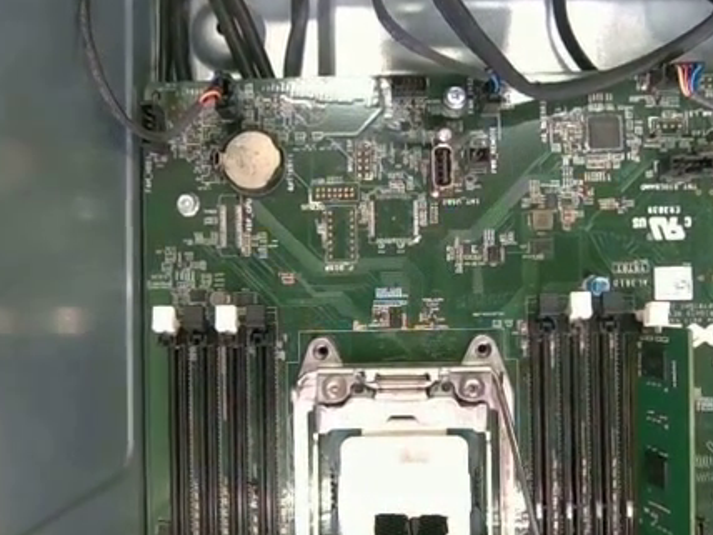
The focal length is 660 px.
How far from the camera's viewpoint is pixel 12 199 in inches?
6.32

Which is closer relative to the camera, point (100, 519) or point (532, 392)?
point (100, 519)

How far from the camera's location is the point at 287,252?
0.761ft

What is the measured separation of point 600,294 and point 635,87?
75mm

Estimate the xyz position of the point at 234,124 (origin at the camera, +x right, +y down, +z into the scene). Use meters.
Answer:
(-0.043, -0.050, 0.236)

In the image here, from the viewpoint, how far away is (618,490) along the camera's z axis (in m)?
0.22

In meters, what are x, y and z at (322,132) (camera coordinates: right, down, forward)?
(-0.012, -0.047, 0.234)

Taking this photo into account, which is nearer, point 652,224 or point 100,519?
point 100,519

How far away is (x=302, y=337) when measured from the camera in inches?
9.06

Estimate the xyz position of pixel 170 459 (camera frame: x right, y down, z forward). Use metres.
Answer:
(-0.063, 0.066, 0.225)

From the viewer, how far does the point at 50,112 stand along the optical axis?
17.9cm

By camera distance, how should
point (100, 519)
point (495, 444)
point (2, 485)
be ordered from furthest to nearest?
point (495, 444) → point (100, 519) → point (2, 485)

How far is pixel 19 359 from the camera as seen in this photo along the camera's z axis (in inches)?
6.33

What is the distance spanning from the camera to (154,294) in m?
0.23

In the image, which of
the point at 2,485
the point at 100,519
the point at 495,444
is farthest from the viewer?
the point at 495,444

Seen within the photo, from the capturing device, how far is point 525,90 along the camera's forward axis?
0.21m

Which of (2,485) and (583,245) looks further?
(583,245)

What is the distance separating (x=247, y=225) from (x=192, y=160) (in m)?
0.03

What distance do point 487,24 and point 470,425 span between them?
146 mm

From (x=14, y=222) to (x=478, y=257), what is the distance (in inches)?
5.60

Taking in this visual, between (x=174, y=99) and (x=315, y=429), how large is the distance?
12.6cm

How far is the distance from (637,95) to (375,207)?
99mm

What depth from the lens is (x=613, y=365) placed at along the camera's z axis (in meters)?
0.22
